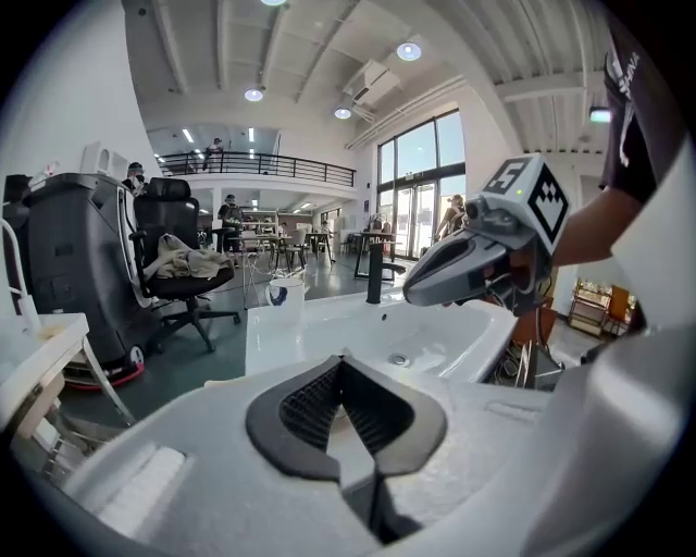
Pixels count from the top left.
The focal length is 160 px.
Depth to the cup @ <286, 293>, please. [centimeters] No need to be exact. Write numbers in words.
thirty-two centimetres
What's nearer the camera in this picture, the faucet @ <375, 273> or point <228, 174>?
the faucet @ <375, 273>
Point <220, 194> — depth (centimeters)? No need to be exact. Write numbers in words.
four hundred twelve centimetres
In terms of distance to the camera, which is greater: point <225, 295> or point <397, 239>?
point <397, 239>
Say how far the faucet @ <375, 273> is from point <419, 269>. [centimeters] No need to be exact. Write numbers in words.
thirty centimetres
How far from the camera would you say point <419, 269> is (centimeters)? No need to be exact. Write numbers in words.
seventeen centimetres
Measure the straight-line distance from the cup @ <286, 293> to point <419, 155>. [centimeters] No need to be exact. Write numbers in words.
five hundred seventy-four centimetres
